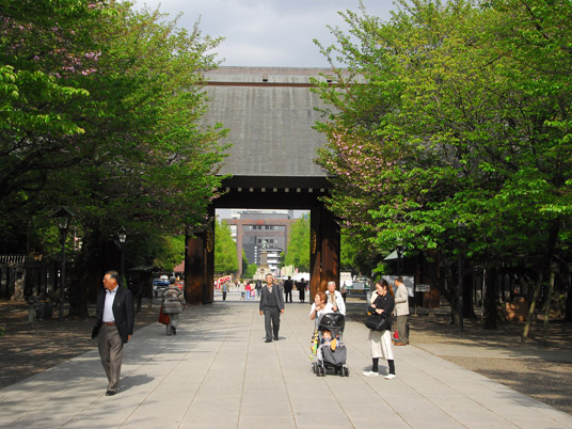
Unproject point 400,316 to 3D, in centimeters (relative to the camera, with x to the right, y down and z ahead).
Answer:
(309, 275, 1766)

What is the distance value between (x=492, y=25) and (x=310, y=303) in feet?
91.5

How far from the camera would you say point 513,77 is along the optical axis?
15.7 metres

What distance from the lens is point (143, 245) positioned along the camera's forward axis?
4374 centimetres

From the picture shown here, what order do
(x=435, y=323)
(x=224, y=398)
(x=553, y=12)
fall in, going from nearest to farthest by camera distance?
(x=224, y=398) → (x=553, y=12) → (x=435, y=323)

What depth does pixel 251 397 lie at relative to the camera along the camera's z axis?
9.45 m

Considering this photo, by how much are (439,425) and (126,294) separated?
4.89 metres

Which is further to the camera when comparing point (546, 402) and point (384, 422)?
point (546, 402)

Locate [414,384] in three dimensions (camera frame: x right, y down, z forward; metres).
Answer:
(2.16, 2.85, 10.99)

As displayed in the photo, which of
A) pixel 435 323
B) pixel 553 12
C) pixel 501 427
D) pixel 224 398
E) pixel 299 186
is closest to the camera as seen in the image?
pixel 501 427

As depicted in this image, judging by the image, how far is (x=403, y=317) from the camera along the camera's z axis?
58.0 ft

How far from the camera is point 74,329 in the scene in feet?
69.4

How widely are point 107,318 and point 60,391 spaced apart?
1.32 m

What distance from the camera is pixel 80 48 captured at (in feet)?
51.7

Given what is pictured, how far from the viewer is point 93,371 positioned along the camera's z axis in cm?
1174

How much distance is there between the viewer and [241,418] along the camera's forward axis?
7947 mm

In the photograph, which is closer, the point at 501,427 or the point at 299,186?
the point at 501,427

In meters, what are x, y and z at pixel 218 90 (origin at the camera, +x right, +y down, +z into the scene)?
(-4.30, -7.88, 41.29)

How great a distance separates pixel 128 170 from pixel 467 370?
50.5 feet

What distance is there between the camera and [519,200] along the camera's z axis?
52.4ft

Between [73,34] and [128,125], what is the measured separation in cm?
283

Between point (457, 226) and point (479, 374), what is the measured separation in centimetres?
935

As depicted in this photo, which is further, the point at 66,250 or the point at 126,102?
the point at 66,250
